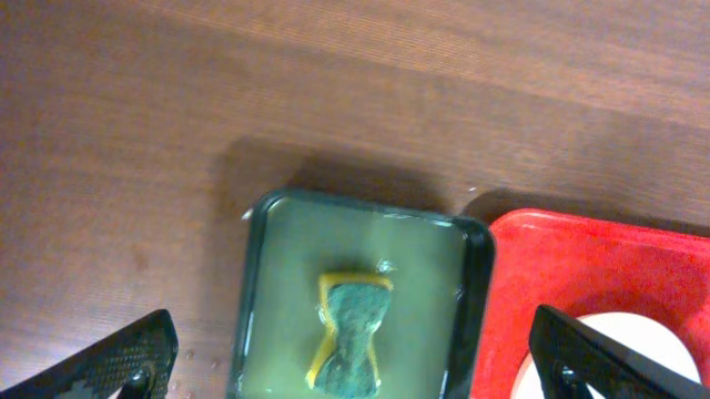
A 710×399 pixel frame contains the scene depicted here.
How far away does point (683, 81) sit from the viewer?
13.58 inches

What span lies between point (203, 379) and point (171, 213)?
139 millimetres

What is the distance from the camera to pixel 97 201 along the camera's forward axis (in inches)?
10.94

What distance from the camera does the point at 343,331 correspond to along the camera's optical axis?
27.8cm

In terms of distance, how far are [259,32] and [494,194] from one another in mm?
243

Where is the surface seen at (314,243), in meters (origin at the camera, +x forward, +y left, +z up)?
(0.296, 0.034, -0.035)

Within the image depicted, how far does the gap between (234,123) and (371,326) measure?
0.20 metres

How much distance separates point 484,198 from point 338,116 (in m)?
0.15

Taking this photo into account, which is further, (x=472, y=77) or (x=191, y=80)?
(x=472, y=77)

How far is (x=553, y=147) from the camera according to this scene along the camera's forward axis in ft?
1.08

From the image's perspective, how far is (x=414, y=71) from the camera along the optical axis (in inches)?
12.18

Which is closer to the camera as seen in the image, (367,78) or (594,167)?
(367,78)

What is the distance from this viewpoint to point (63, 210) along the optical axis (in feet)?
0.90

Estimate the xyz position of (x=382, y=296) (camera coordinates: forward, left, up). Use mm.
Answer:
(283, -20, -76)

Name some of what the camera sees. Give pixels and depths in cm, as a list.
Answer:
- sponge [355, 330]: 27.9 cm

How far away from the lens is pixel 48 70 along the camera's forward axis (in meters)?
0.27

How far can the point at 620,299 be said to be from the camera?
0.34 metres
